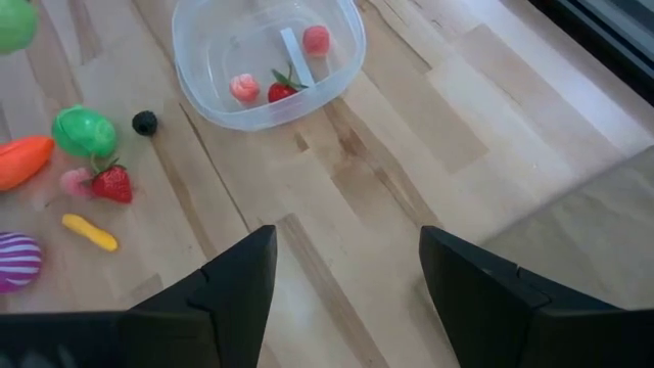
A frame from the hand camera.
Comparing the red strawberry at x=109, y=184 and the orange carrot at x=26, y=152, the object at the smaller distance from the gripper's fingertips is the red strawberry.
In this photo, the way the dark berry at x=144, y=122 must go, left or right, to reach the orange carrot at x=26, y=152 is left.
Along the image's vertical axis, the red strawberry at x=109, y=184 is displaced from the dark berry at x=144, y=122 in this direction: down.
